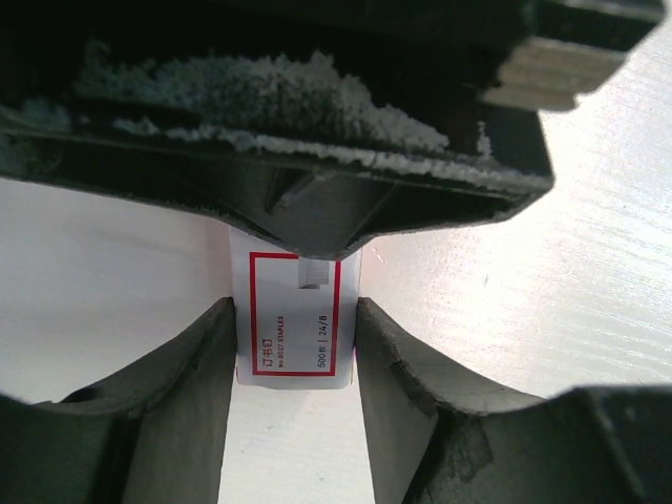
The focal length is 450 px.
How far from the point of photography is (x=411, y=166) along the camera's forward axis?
5.1 centimetres

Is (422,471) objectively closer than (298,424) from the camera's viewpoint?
Yes

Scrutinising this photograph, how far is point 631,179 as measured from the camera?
0.146 m

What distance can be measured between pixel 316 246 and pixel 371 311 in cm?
3.1

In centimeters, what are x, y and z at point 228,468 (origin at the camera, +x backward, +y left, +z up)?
(-17.4, 4.3, -8.5)

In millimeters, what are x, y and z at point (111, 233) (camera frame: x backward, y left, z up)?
(-138, 71, 6)

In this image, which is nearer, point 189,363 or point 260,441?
point 189,363

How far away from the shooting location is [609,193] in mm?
148

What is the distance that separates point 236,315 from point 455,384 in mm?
78

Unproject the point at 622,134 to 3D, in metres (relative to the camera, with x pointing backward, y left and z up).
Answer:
(-0.141, -0.085, 0.035)

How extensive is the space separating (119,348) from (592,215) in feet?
0.535

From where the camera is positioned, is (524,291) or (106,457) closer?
(106,457)

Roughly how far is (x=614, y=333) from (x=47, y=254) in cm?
19.5

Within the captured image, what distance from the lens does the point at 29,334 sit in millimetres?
147

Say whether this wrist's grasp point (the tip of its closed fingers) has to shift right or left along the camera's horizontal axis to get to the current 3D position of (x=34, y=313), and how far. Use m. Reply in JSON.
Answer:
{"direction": "left", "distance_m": 0.088}

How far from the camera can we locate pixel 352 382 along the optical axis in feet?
0.539

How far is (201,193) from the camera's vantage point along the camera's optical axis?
0.082 m

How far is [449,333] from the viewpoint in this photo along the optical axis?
6.31 inches

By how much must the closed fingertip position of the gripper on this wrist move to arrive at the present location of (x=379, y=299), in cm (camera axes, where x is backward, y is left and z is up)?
(-0.5, -2.8, 0.3)

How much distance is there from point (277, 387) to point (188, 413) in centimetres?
7.1

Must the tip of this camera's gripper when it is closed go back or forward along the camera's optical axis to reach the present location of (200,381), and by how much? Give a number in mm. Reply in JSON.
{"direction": "back", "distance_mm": 61}

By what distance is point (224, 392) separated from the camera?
0.374 feet

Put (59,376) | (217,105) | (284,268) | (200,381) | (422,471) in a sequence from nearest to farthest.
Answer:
1. (217,105)
2. (422,471)
3. (200,381)
4. (284,268)
5. (59,376)

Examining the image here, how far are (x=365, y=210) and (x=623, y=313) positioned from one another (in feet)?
0.404

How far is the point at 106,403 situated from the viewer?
0.063 metres

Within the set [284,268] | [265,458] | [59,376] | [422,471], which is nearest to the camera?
[422,471]

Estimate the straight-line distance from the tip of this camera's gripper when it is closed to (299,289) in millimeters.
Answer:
16
